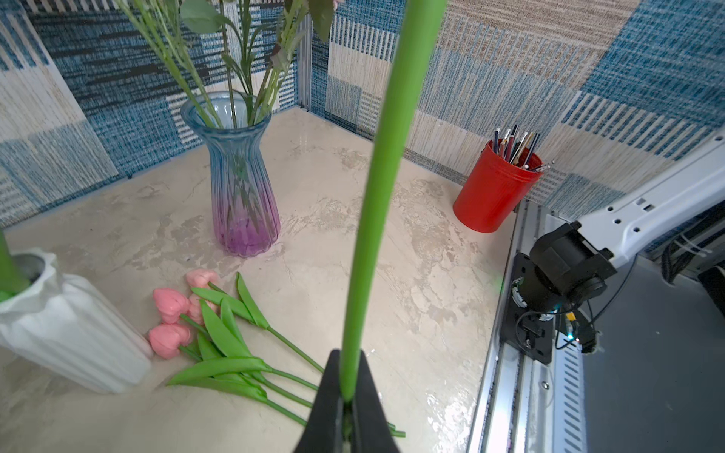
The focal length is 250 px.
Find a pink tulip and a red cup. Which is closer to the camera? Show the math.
Pink tulip: at (167, 335), depth ≈ 30.1 cm
Red cup: at (499, 183), depth ≈ 48.0 cm
Comparison: 30.1 < 48.0
Answer: pink tulip
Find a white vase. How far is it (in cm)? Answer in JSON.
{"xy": [64, 327], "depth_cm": 19.7}
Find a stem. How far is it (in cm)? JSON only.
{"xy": [270, 329], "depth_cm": 34.2}
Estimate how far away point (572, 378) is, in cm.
37.0
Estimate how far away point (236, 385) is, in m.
0.293
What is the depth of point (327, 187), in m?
0.588
